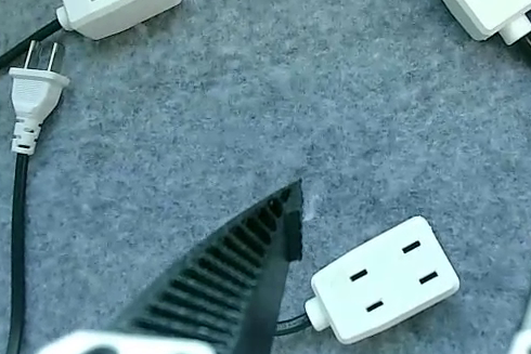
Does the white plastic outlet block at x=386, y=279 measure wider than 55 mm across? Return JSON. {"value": false}
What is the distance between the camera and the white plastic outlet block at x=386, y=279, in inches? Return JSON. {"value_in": 6.8}
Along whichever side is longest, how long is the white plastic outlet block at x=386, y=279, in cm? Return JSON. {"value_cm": 5.4}
